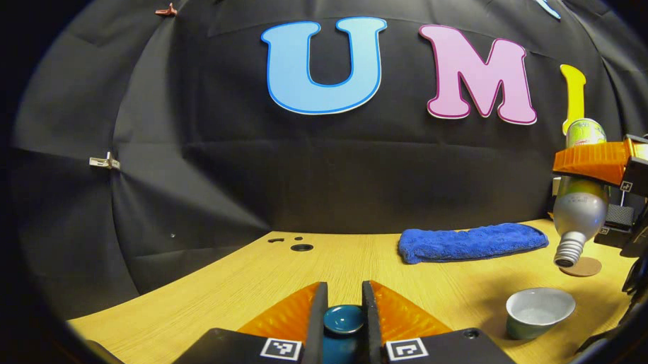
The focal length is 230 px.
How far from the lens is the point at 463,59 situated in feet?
1.445

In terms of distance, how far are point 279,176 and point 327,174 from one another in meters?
0.127

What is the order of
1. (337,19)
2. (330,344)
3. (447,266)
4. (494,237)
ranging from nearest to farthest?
(330,344)
(447,266)
(494,237)
(337,19)

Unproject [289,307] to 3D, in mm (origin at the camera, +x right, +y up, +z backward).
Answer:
(-20, -77, -105)

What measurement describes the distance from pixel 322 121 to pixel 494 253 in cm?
52.0

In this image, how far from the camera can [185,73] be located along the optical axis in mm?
541

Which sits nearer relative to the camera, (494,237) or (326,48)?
(494,237)

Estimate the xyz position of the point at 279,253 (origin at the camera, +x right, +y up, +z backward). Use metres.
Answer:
(-0.102, -0.179, -0.475)

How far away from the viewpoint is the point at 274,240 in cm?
57.1

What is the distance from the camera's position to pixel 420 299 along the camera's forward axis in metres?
0.257

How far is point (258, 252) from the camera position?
477mm

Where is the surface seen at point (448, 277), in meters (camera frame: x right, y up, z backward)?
(0.206, -0.184, -0.308)

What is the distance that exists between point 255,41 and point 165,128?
0.388 metres

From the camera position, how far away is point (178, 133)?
0.572 metres

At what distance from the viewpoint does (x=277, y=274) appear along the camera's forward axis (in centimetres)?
36.2

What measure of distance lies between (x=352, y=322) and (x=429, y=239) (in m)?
0.433

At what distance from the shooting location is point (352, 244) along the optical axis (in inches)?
20.89

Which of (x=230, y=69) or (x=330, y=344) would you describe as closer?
(x=330, y=344)

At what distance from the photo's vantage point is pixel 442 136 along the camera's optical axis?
50.3 centimetres

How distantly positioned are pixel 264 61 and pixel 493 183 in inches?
29.01

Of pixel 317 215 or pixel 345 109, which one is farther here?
pixel 317 215

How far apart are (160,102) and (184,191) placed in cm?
32.3

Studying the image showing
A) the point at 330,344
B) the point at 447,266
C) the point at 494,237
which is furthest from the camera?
the point at 494,237
